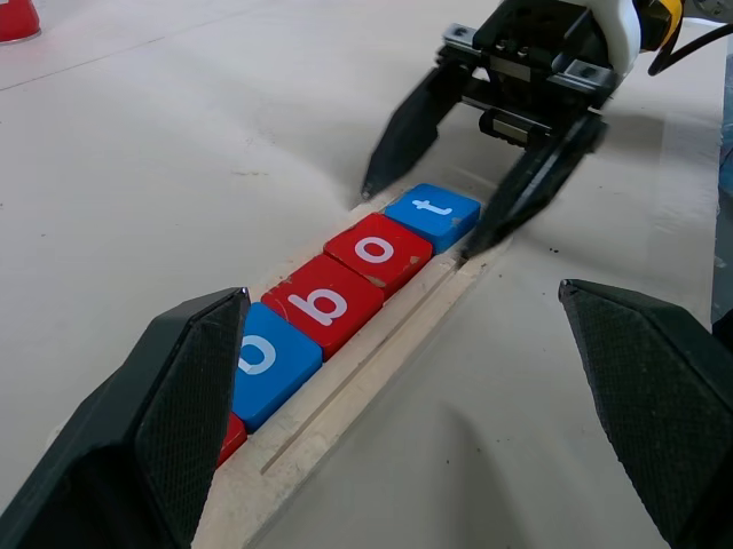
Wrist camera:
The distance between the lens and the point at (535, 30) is 170 mm.
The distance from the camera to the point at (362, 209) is 198 mm.
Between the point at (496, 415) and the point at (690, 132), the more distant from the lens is the point at (690, 132).
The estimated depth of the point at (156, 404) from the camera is 61 mm.
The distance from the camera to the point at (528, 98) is 187 mm.
